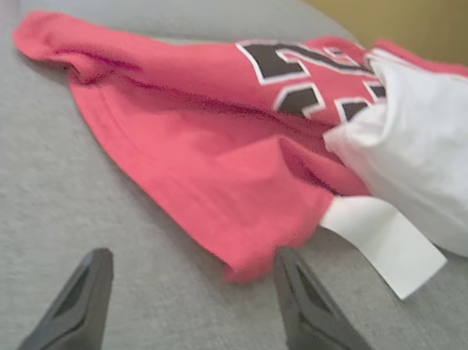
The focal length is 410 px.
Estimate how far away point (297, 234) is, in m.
0.168
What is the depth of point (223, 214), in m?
0.170
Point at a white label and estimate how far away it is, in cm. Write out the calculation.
Location: (382, 243)
Edge pixels: (336, 197), (427, 280)
Span in the image = √((427 - 336)² + (280 - 197)²) = 123 px
Actual span ≈ 5.2 cm
Distance = focal length × actual span / span in the image = 410 × 5.2 / 123 = 17.3 cm
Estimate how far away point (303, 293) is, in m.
0.088
